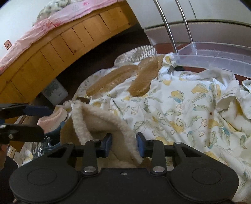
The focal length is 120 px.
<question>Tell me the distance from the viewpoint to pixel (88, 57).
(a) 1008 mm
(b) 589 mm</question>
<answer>(a) 1008 mm</answer>
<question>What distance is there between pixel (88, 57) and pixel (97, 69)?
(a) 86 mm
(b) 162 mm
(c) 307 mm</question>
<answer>(c) 307 mm</answer>
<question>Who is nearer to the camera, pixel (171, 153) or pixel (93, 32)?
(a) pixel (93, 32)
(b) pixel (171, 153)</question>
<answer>(b) pixel (171, 153)</answer>
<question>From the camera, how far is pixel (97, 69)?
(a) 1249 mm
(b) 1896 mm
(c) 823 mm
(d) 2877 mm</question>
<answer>(c) 823 mm</answer>
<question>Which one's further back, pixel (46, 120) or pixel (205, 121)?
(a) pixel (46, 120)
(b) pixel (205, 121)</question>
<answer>(a) pixel (46, 120)</answer>
